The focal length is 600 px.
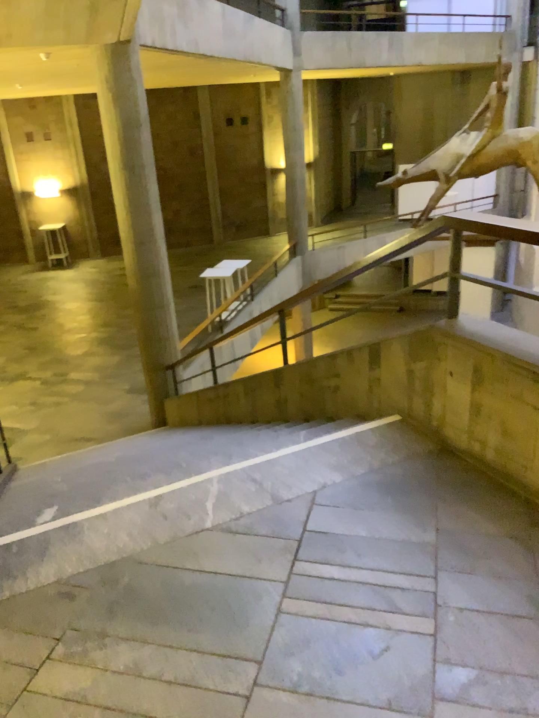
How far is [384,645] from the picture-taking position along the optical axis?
65.2 inches

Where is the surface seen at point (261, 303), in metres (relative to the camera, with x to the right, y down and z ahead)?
(-0.05, -0.33, 4.15)

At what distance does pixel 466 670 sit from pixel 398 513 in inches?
26.4

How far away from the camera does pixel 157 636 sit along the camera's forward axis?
1735 mm

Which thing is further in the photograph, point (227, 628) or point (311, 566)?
point (311, 566)

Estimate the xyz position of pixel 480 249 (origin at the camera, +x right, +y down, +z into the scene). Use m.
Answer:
(0.85, -0.41, 2.42)

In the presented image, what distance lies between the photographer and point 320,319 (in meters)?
3.68

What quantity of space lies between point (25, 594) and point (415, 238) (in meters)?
2.10

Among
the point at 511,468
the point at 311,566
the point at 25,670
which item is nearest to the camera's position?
the point at 25,670

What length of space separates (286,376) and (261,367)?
521 millimetres

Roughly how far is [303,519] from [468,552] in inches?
22.8

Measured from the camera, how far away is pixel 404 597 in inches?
71.3

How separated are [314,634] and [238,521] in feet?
1.92

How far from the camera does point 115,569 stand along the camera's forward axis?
6.63ft

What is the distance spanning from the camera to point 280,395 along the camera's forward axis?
4156mm

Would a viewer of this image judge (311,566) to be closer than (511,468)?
Yes

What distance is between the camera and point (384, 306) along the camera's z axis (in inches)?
121

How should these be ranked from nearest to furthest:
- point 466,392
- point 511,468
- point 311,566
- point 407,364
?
1. point 311,566
2. point 511,468
3. point 466,392
4. point 407,364

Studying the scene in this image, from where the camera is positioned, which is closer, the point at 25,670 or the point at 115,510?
the point at 25,670

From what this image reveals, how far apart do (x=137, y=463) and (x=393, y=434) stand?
162cm

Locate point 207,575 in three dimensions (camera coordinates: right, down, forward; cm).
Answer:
(-20, 73, 196)

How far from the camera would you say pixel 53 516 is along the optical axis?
2355 millimetres

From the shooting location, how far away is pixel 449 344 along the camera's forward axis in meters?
2.45
